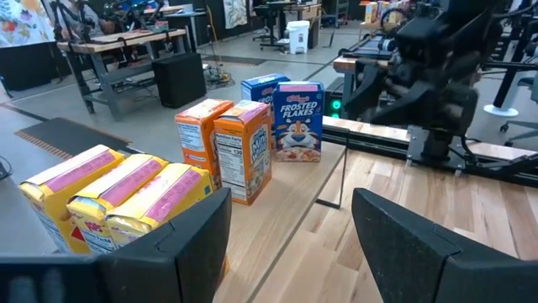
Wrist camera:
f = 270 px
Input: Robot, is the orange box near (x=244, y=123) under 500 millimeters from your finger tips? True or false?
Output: true
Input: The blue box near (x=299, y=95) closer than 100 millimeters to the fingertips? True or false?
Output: false
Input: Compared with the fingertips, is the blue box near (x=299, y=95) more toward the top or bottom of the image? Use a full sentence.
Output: The blue box near (x=299, y=95) is closer to the top edge than the fingertips.
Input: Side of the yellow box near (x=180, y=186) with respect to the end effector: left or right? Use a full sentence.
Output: Relative to the end effector, the yellow box near (x=180, y=186) falls on the left.
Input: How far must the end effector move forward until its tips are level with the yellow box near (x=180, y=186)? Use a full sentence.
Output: The approach depth from the fingertips to the yellow box near (x=180, y=186) is about 89 millimeters.
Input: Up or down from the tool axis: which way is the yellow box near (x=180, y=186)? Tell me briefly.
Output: Shift down.
